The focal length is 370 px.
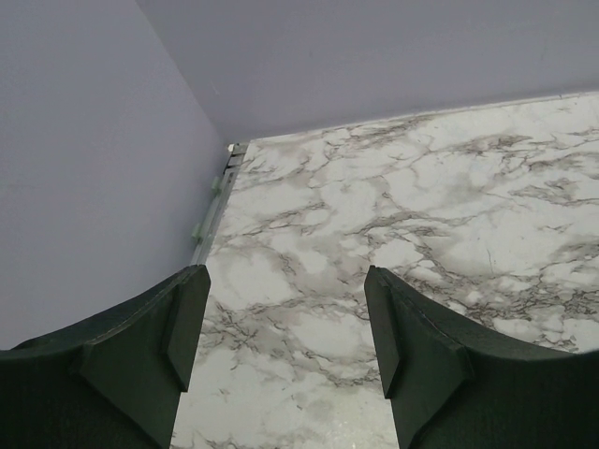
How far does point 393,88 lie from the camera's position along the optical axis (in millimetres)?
559

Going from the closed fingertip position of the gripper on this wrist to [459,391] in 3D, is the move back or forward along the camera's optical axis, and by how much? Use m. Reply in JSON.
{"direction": "back", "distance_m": 0.085}

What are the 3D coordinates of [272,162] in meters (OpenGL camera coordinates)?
(-0.050, 0.112, -0.615)

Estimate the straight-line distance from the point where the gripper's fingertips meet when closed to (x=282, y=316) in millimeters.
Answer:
301

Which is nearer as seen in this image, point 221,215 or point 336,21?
point 336,21

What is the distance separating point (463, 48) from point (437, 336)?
527 millimetres

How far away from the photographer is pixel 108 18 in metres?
0.463

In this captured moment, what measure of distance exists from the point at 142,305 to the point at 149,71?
0.526 metres

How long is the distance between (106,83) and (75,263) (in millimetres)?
226

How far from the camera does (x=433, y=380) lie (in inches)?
3.03

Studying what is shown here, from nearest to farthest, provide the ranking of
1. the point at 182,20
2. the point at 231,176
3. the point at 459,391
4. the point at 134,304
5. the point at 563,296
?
the point at 459,391, the point at 134,304, the point at 563,296, the point at 182,20, the point at 231,176

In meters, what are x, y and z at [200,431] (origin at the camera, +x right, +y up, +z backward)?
(-0.108, -0.216, -0.387)

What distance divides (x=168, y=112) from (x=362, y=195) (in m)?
0.323

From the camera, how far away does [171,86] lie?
571 mm

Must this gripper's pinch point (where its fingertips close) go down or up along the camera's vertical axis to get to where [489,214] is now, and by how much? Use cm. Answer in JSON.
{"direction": "up", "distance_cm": 3.6}

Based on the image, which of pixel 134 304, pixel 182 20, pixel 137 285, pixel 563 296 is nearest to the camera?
pixel 134 304

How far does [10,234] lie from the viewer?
1.135ft

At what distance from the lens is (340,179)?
21.35 inches

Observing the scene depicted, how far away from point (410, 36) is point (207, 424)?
1.770 ft

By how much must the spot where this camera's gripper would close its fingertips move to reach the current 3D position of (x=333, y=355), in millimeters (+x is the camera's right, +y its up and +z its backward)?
(40, -117, -242)

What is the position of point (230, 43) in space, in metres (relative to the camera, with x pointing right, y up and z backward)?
(-0.107, 0.276, -0.542)

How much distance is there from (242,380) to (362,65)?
456 millimetres

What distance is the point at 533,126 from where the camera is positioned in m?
0.490

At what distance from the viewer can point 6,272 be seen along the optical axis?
341mm

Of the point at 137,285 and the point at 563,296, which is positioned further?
the point at 137,285

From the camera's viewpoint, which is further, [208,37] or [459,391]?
[208,37]

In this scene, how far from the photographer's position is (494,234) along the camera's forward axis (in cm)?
41.6
